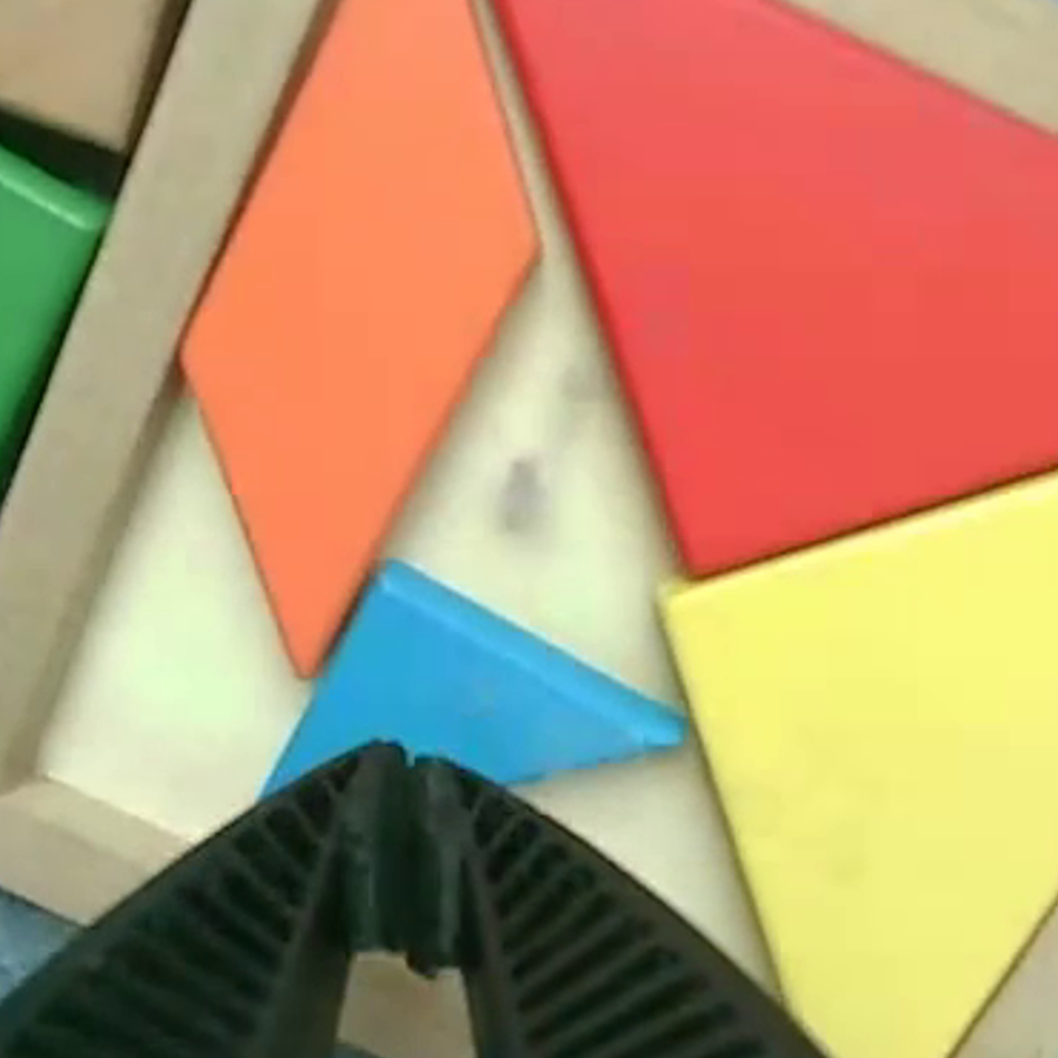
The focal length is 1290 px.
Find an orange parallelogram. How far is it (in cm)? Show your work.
Location: (361, 255)
Endpoints: (241, 214), (495, 332)
Size in pixels = √((495 - 241)² + (332 - 214)²) = 280 px
True size ≈ 2.5 cm
Depth = focal length · true size / size in pixels = 1290 · 2.5 / 280 = 11.5 cm
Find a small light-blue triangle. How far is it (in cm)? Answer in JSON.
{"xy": [461, 684], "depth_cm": 12.3}
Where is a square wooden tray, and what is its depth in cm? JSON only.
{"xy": [158, 393], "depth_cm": 11.9}
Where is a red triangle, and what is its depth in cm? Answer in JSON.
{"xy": [833, 224], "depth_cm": 11.1}
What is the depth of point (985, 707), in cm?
12.1
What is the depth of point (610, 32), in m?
0.108
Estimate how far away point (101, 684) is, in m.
0.132
